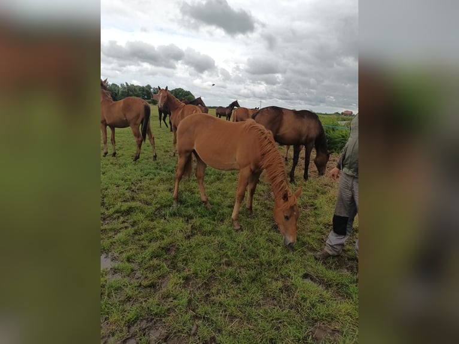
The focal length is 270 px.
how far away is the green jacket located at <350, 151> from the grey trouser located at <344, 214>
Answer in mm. 663
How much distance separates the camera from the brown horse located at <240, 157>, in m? 3.509
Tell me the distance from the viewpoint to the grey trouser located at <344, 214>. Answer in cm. 276.8
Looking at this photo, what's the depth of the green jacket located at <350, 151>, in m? 2.559
